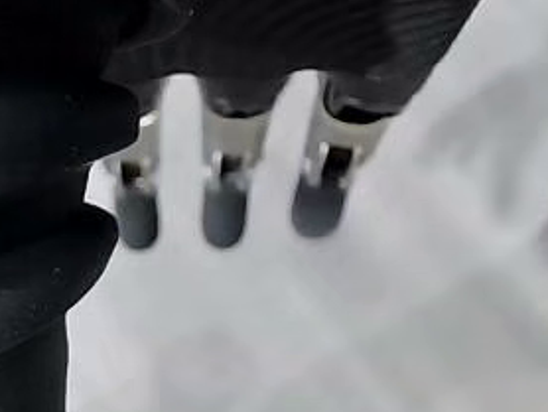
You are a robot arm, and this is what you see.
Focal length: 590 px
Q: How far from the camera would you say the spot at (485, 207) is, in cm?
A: 56.8 cm
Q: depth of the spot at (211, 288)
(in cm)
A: 62.7 cm
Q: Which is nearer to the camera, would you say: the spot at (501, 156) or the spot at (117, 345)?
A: the spot at (501, 156)
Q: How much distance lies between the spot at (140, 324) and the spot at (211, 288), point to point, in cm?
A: 9.8 cm
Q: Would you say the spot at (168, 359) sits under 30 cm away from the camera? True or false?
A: false
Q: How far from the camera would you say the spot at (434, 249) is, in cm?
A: 57.7 cm
